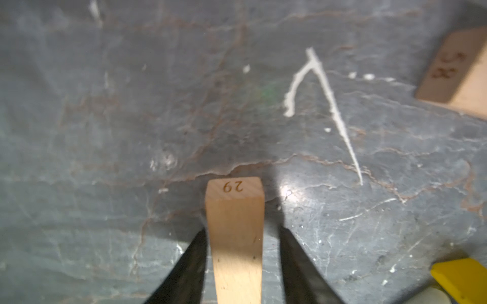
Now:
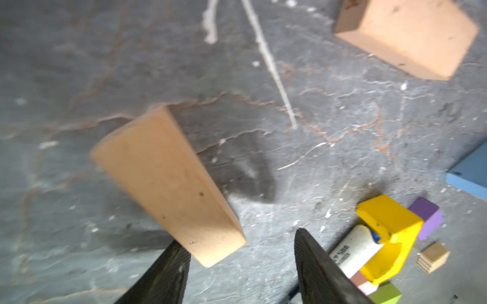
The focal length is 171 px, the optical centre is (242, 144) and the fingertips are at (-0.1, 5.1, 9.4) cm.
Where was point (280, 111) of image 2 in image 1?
[347, 169]
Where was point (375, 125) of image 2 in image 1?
[464, 184]
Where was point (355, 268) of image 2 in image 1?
out of view
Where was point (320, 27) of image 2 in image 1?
[399, 94]
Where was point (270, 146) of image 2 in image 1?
[334, 199]
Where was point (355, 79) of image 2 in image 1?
[439, 138]
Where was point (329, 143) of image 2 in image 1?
[400, 199]
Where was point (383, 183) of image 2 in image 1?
[471, 245]
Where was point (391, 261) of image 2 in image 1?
out of view
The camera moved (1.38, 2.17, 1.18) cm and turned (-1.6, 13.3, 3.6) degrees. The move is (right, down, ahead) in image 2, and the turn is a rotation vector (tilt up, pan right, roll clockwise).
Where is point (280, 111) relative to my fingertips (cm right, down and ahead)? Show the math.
Same point in image 1: (347, 169)
Lens distortion: small
With the camera's turn undone = (347, 169) rotated by (1.6, -13.3, -3.6) degrees = (299, 157)
Parallax in y = 157 − 111 = 46 px
Pixels from centre = 157 − 144 = 13 px
Depth = (focal length × move down − pixels from centre × move ahead) ÷ parallax = (171 × 2.17 − 13 × 1.18) ÷ 46 = (371.07 − 15.34) ÷ 46 = 355.73 ÷ 46 = 7.7 cm
Right of the camera = (x − centre x) × depth ÷ focal length = (280 − 242) × 7.7 ÷ 171 = 1.7 cm
Down from the camera = (y − centre y) × depth ÷ focal length = (111 − 144) × 7.7 ÷ 171 = -1.5 cm
Offset = (right, down, depth) − fingertips = (1.7, -1.5, 7.7) − (-0.1, 5.1, 9.4) = (1.8, -6.6, -1.7) cm
Between the fingers? no
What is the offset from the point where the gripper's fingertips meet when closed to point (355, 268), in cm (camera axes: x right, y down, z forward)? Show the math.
Same point in image 1: out of view, so can't triangulate
Depth by eye ≈ 13.7 cm
Right of the camera ≈ 9.1 cm
Down from the camera ≈ 9.4 cm
Offset = (right, down, depth) − fingertips = (9.1, 9.4, 13.7) − (-0.1, 5.1, 9.4) = (9.2, 4.3, 4.3) cm
Between the fingers? no
